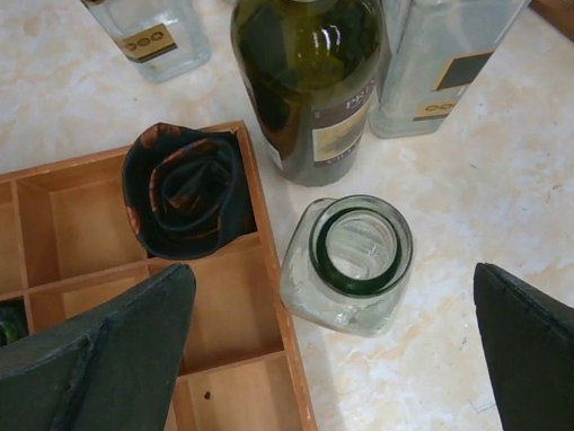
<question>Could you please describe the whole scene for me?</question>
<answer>Several glass containers stand on a pale, marbled surface beside a divided brown tray with a rolled patterned cloth in one compartment. Two dark gripper fingers reach in from the lower left and right, with an open-topped glass container between them.</answer>
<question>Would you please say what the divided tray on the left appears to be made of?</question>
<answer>The divided tray appears to be made of wood.</answer>
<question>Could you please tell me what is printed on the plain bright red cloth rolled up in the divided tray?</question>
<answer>The rolled cloth in the tray isn't plain bright red; it is dark with orange-brown patterning.</answer>
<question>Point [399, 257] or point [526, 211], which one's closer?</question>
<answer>Point [399, 257]</answer>
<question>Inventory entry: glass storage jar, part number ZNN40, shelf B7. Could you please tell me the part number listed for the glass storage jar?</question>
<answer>ZNN40</answer>
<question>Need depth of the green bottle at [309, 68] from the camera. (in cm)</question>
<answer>21.6cm</answer>
